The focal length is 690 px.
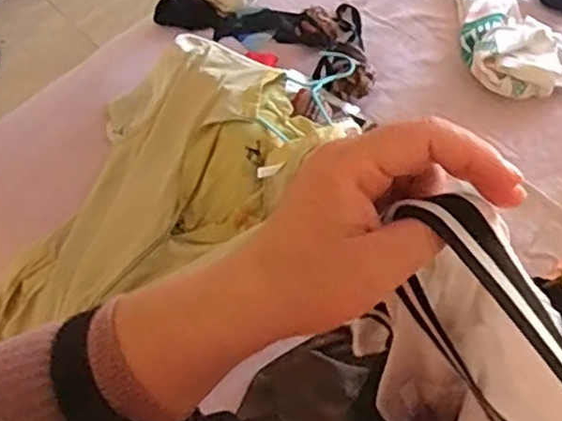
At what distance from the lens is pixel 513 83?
102.6 cm

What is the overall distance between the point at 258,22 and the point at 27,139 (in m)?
0.415

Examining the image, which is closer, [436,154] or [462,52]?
[436,154]

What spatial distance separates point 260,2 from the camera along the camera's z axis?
115.0cm

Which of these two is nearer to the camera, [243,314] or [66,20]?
[243,314]

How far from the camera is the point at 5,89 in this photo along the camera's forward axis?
167.3 cm

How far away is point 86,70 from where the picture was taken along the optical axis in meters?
1.138

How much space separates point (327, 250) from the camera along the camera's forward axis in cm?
29.5

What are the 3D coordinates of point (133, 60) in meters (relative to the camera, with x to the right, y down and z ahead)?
(-0.238, -0.245, 1.116)

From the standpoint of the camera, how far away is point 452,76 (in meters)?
1.082

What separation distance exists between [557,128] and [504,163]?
2.768 ft

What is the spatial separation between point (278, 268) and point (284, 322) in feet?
0.090

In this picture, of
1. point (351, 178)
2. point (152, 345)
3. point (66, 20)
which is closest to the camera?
point (351, 178)

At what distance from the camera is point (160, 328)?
31.9cm

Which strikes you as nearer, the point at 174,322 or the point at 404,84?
the point at 174,322

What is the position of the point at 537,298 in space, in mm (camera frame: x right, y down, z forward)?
(117, 40, 316)

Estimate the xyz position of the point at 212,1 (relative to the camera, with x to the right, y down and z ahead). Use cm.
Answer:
(-11.4, -35.2, 113.9)

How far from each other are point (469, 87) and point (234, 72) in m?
0.377

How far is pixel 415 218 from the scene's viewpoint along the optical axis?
0.302 m

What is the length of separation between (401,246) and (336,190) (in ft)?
0.130

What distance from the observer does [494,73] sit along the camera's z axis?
101.4cm

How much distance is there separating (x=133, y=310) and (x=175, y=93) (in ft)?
2.351

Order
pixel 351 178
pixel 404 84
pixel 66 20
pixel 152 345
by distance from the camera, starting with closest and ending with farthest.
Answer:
pixel 351 178 → pixel 152 345 → pixel 404 84 → pixel 66 20
